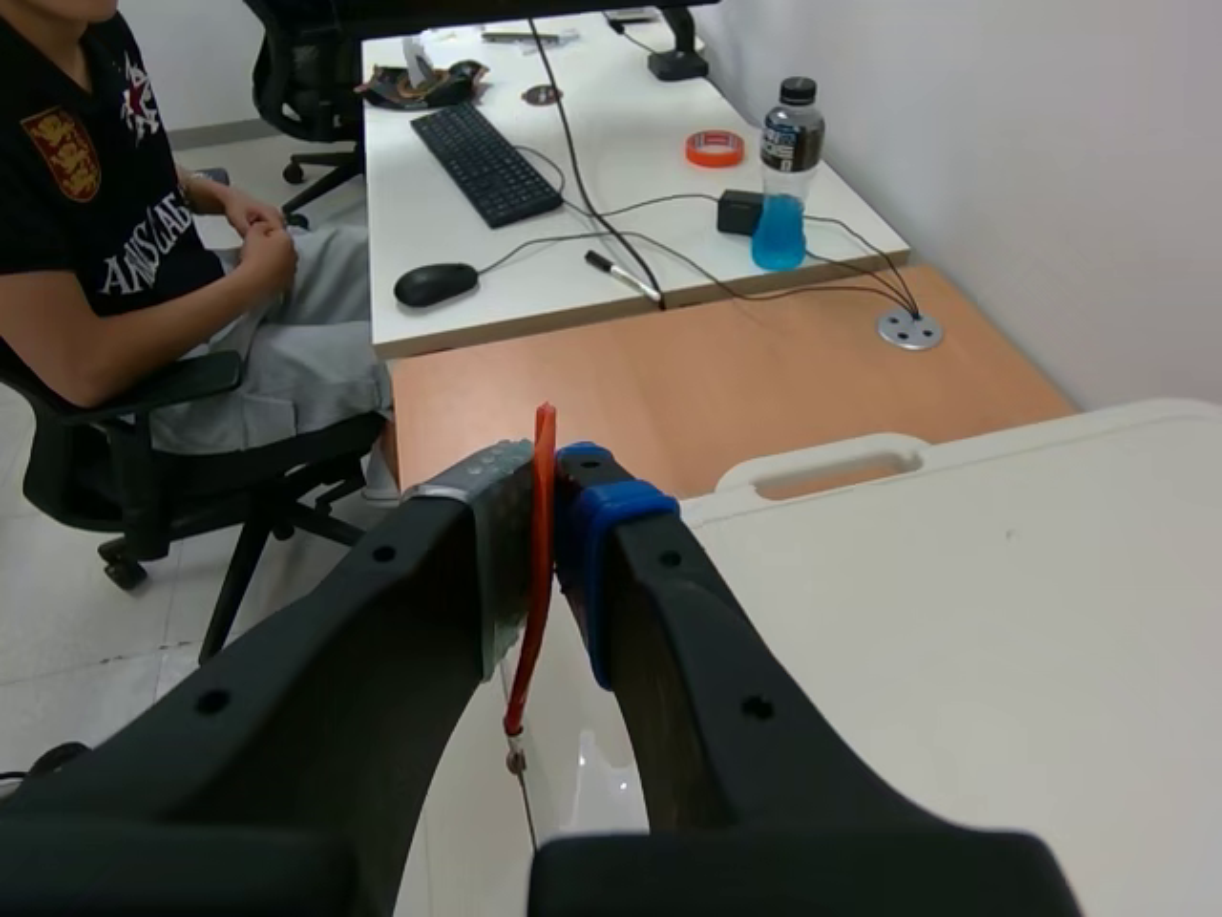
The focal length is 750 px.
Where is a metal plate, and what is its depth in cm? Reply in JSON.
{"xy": [909, 333], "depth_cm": 86.0}
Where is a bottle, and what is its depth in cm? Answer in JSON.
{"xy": [795, 128], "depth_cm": 81.8}
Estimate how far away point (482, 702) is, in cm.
35.4
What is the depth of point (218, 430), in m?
1.05
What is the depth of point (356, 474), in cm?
140.0
